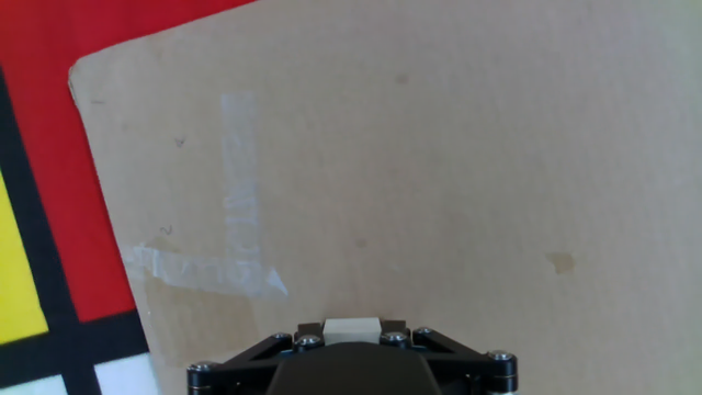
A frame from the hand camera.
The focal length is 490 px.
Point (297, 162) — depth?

28.2 centimetres

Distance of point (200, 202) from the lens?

28.6 centimetres

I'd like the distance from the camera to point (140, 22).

28.5 centimetres

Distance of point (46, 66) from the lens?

28.9 centimetres

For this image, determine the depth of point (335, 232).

28.2 centimetres

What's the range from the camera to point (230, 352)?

28.8 centimetres

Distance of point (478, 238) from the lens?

27.7 centimetres

